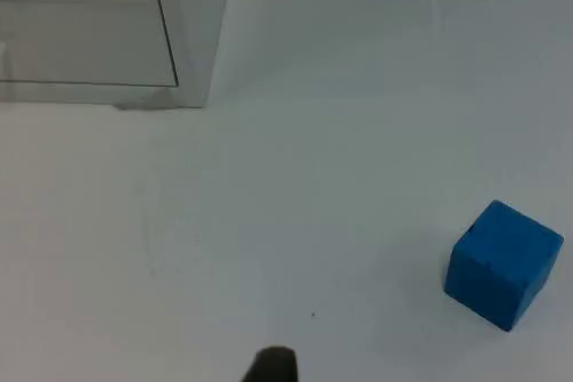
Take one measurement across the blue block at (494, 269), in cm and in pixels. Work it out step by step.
True size: about 6.8 cm
Edges: (470, 308), (529, 217)
Size in pixels = sqrt((529 - 470)^2 + (308 - 217)^2) = 108 px
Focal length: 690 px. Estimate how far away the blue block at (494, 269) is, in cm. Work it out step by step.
Depth = focal length * true size / size in pixels = 690 * 6.8 / 108 = 43.4 cm
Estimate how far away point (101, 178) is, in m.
0.52
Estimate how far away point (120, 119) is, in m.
0.56
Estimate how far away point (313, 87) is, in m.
0.58
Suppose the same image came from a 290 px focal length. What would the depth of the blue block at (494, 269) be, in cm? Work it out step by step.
Depth = focal length * true size / size in pixels = 290 * 6.8 / 108 = 18.3 cm
